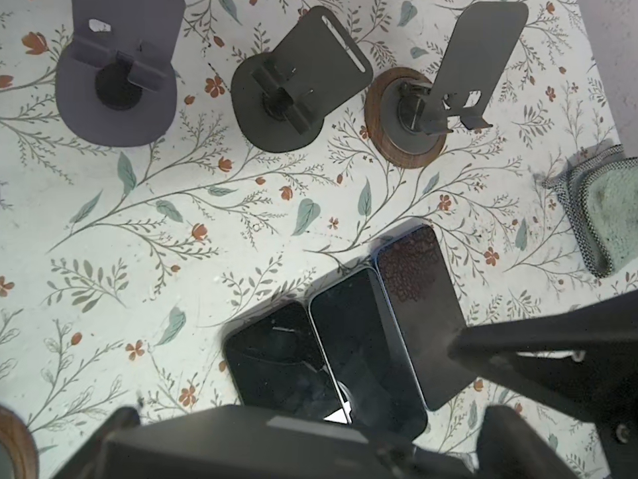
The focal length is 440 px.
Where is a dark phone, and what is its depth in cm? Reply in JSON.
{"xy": [273, 353], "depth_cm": 33.5}
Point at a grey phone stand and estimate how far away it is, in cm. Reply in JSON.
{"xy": [114, 74], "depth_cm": 31.2}
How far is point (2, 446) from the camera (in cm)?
26.9
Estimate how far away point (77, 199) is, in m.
0.303
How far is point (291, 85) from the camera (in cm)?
32.1
